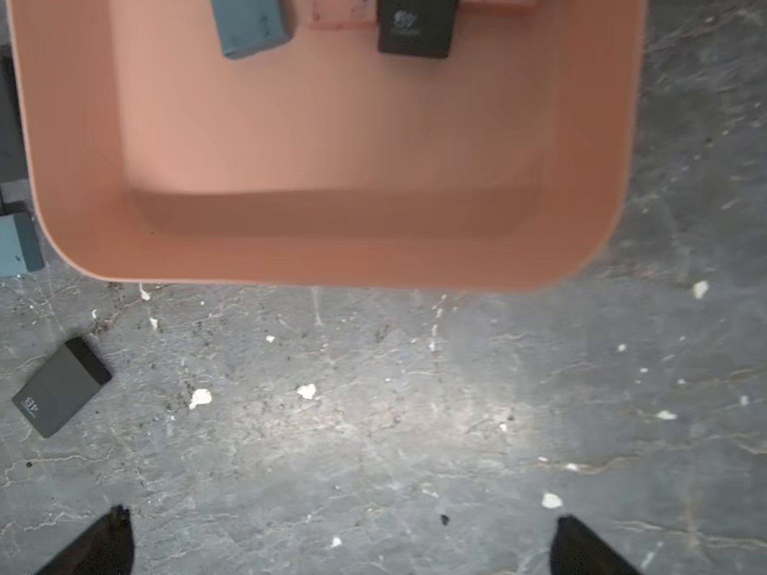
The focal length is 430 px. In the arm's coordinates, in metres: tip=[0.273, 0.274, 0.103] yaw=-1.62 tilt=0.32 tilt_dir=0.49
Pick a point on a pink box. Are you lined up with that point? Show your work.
Pink box: pixel (338, 122)
Spot straight below the gripper: (388, 370)
Error right in the image ≈ -0.021 m
Error up in the image ≈ 0.095 m
Image right, in the arm's axes = (cos(yaw), sin(yaw)) = (cos(-1.62), sin(-1.62)) = (-0.049, -0.999)
Image up, in the arm's axes = (-sin(yaw), cos(yaw)) = (0.999, -0.049)
Move = error right · image right + error up · image up = -0.021 · (-0.049, -0.999) + 0.095 · (0.999, -0.049) = (0.096, 0.016) m
Target = tip + move = (0.273, 0.274) + (0.096, 0.016) = (0.369, 0.290) m
Distance to move = √(0.096² + 0.016²) = 0.097 m
Lined up (within 0.02 m)? 0.097 ≥ 0.02, so no
